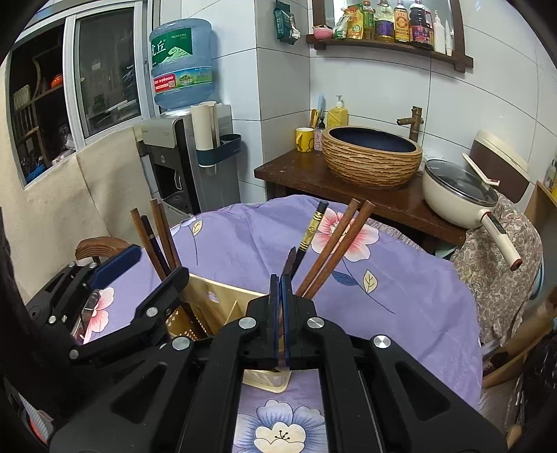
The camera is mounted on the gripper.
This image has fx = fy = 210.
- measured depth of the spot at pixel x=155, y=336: 9.4cm.
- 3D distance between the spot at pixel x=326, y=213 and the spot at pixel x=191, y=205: 58.3cm.
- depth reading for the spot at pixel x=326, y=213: 51.1cm.
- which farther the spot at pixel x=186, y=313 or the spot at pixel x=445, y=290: The spot at pixel x=445, y=290.
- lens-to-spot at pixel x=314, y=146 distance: 96.7cm.
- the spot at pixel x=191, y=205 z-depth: 84.1cm.
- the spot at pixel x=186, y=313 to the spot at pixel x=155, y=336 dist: 12.8cm.
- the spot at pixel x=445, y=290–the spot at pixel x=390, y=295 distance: 12.3cm.
